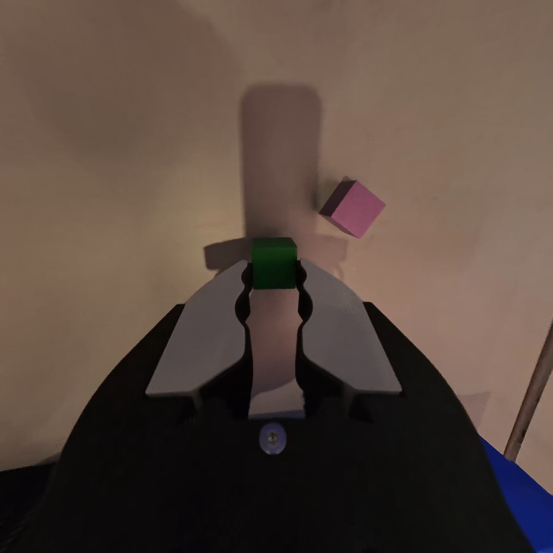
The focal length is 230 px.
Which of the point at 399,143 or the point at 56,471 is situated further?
the point at 399,143

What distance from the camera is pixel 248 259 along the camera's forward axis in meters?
0.165

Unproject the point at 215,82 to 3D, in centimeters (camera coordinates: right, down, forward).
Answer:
(-3.4, -10.8, 12.9)

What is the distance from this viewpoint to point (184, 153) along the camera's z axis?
0.139 meters

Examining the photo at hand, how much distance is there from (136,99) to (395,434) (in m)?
0.185

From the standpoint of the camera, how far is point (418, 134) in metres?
0.152

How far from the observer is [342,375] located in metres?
0.068

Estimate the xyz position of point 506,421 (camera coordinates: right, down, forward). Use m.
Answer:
(0.259, 0.163, 0.261)

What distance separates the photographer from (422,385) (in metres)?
0.065

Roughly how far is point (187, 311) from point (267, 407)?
0.163 m

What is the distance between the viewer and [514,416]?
0.855ft

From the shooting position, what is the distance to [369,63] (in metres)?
0.135

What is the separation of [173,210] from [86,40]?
0.087 meters

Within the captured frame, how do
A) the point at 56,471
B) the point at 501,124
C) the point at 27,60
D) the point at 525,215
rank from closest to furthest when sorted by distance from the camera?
the point at 56,471 → the point at 27,60 → the point at 501,124 → the point at 525,215

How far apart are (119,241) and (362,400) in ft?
0.533

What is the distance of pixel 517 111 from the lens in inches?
6.09

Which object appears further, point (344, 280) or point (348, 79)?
point (344, 280)
